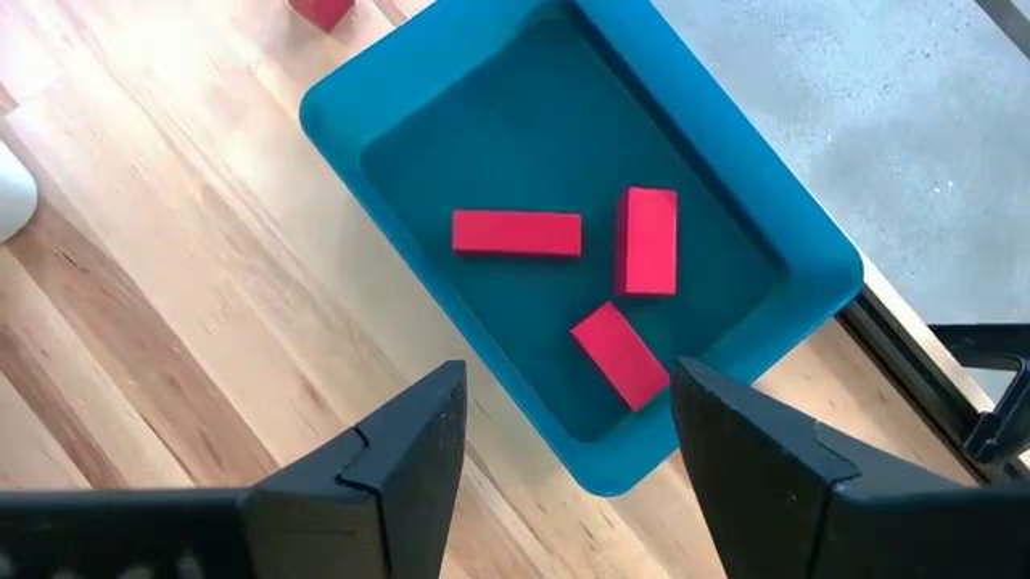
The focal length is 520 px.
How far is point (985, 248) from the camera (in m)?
1.264
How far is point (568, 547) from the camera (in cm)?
31.2
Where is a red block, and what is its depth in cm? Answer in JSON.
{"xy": [605, 336], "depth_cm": 30.7}
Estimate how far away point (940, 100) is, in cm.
129.7
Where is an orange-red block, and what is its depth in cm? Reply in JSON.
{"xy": [488, 232], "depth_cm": 30.6}
